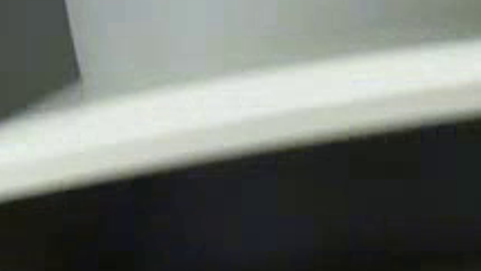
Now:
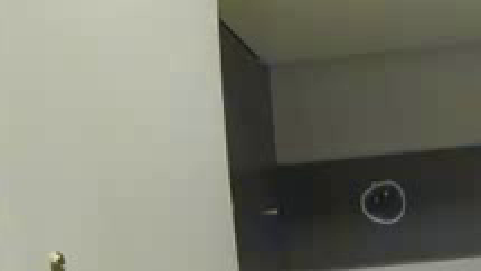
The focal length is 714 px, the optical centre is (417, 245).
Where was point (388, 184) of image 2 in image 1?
out of view
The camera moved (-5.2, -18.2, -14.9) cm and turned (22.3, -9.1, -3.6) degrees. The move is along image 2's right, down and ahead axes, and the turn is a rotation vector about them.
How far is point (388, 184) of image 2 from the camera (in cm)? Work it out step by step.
In image 1: out of view, so can't triangulate
Estimated depth ~ 69.4 cm
